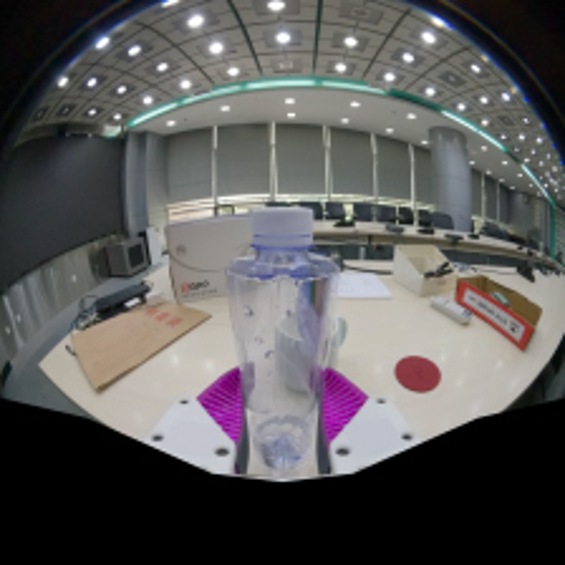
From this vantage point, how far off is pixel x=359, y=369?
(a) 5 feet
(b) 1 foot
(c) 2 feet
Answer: b
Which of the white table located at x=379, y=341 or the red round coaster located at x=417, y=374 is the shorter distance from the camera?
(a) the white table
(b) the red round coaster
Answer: b
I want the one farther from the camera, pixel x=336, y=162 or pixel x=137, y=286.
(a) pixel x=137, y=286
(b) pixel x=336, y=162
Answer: b
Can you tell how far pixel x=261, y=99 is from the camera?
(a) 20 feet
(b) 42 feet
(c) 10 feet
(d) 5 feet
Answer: c
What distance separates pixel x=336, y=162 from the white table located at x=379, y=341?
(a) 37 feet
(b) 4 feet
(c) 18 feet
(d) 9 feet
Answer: c
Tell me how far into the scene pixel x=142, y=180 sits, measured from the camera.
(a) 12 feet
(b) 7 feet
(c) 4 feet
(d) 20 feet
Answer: a
